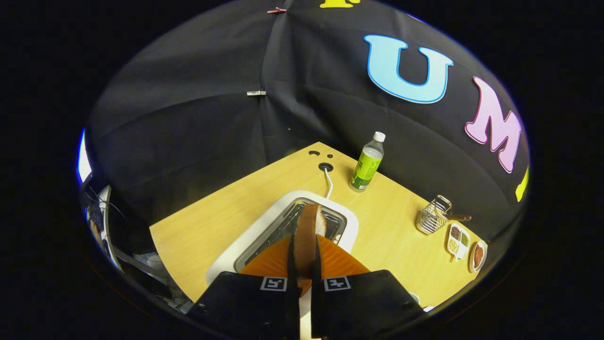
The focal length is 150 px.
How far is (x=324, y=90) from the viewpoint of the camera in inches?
22.08

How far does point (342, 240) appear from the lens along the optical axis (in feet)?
0.531

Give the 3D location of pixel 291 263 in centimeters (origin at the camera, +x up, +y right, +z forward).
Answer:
(-6.9, -1.0, 9.1)

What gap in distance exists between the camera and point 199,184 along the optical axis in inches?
23.81

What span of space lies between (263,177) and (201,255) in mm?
325

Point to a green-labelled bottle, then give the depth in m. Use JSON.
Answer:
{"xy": [366, 162], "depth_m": 0.395}

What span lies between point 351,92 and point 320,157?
32.9cm

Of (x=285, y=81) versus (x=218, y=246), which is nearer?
(x=218, y=246)

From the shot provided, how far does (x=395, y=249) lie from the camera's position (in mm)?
308

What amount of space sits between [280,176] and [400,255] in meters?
0.445

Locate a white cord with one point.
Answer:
(328, 181)

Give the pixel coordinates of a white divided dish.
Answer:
(457, 241)

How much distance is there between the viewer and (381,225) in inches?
14.59

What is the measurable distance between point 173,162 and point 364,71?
0.851 metres

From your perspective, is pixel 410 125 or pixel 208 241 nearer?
pixel 208 241

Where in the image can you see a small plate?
(477, 256)

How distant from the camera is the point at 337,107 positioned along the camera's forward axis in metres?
0.575

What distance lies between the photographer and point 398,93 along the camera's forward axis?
0.387 meters

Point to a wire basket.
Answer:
(433, 216)

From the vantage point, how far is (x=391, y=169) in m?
0.563

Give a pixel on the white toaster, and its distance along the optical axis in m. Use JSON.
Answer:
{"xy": [269, 221], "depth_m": 0.176}

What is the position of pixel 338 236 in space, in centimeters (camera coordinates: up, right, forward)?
(-8.1, 3.8, 16.8)

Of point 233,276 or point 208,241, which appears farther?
point 208,241
